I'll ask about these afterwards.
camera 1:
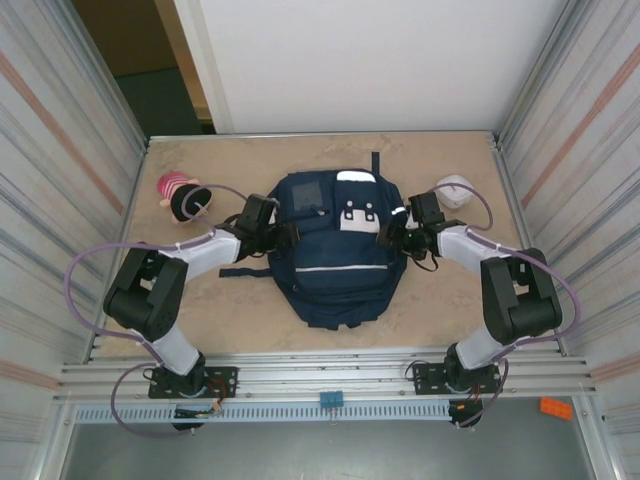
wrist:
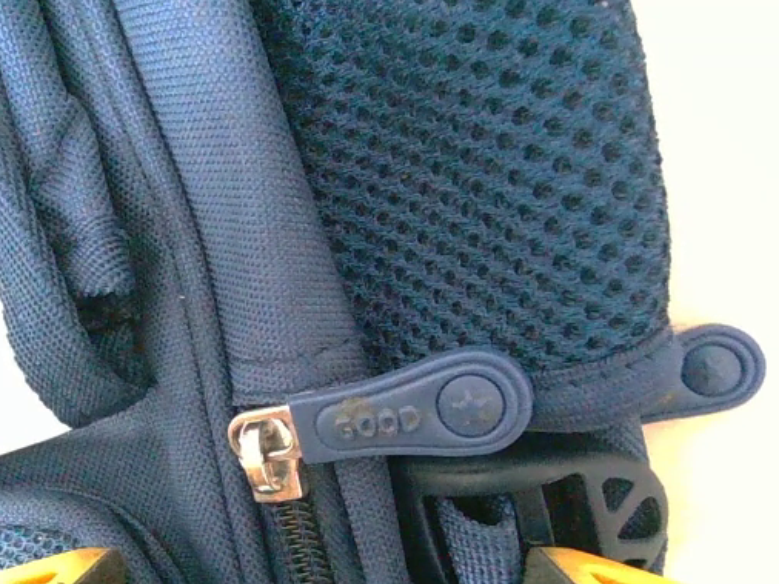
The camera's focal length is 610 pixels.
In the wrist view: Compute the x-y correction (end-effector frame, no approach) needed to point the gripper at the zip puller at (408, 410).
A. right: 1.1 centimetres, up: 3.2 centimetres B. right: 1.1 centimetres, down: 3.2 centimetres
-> A
